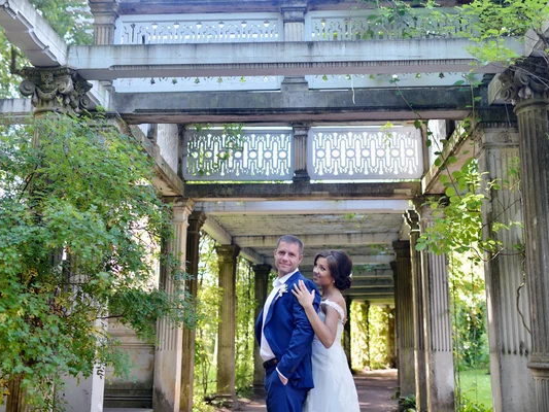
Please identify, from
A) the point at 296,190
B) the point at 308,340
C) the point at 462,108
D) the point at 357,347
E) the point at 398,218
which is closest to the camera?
the point at 308,340

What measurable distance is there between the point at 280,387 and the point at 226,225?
1145 cm

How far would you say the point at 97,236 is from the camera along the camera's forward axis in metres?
4.83

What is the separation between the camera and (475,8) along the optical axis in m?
5.70

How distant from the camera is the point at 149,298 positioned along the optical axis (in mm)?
5909

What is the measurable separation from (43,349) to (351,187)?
6.88 metres

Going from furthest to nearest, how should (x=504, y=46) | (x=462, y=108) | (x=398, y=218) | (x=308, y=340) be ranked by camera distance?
(x=398, y=218), (x=462, y=108), (x=504, y=46), (x=308, y=340)

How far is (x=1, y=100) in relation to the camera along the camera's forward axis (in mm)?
8385

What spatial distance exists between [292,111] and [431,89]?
5.61ft

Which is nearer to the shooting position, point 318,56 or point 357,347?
point 318,56

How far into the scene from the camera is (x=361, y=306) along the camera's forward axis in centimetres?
3836

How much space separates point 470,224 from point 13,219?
4552mm

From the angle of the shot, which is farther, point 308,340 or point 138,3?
point 138,3

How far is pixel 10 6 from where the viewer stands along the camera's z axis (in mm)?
5375

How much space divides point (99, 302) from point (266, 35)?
416cm

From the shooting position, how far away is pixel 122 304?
5670 mm

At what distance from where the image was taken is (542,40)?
5.67 m

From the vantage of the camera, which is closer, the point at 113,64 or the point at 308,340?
the point at 308,340

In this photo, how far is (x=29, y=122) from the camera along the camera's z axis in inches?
231

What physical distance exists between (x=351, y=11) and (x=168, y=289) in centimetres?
556

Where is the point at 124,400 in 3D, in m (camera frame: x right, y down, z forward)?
(-2.65, 3.43, 11.20)

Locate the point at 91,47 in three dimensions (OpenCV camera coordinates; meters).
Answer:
(-1.88, -1.62, 6.51)

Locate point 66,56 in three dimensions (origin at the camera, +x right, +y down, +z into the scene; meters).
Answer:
(-2.13, -1.54, 6.52)
